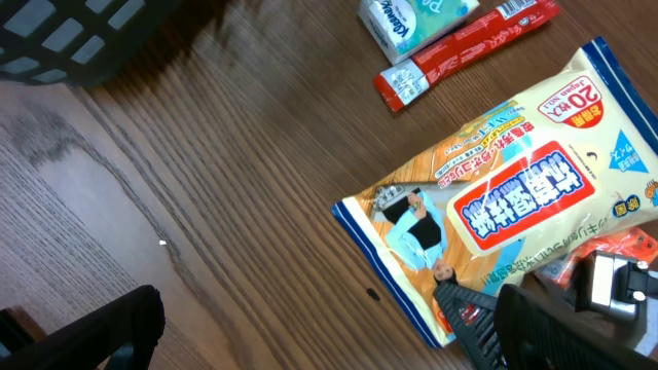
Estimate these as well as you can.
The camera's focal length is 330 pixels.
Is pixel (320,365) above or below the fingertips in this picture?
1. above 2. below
2
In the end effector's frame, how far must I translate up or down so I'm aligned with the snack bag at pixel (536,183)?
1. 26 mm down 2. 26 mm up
1
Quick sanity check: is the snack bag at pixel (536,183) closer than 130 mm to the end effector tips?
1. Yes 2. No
2
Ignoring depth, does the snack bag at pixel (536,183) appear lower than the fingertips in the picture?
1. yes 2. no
2
